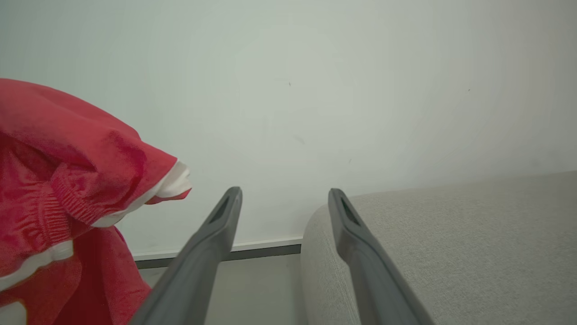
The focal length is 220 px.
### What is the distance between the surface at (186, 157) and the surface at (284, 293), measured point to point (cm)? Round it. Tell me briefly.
Estimated: 52 cm.

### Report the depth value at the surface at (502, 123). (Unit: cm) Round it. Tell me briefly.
Approximately 70 cm.

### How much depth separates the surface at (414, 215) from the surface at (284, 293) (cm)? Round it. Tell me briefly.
by 30 cm

